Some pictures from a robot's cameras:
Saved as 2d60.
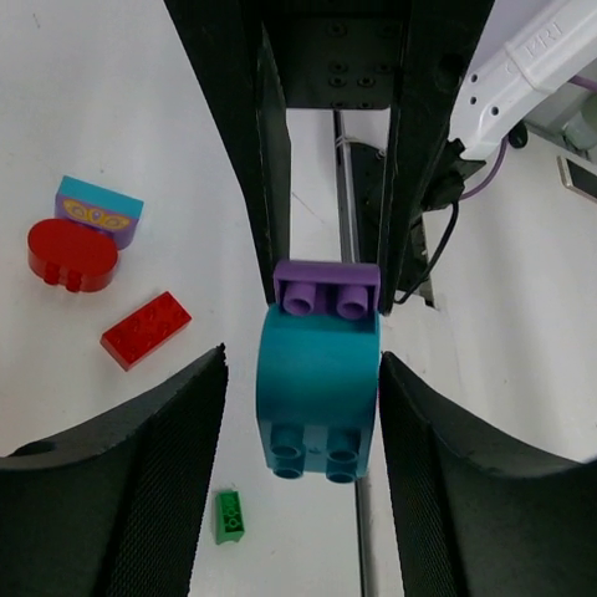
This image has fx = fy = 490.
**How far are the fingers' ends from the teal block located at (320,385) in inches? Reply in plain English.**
I estimate 0.9 inches.

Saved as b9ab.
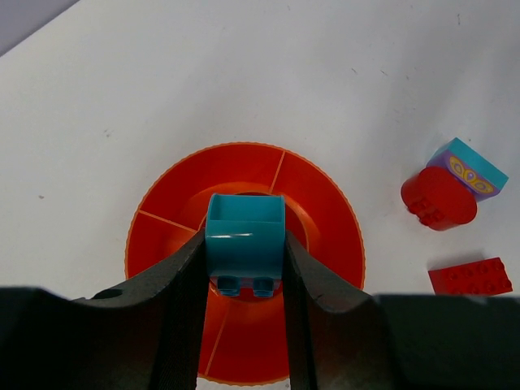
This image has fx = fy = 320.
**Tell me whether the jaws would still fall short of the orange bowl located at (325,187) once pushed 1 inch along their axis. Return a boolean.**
true

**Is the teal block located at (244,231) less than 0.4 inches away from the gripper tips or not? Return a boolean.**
false

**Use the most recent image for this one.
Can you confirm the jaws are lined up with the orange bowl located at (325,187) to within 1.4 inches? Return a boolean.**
false

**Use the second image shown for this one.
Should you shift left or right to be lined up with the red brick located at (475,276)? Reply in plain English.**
Going by the photo, right.

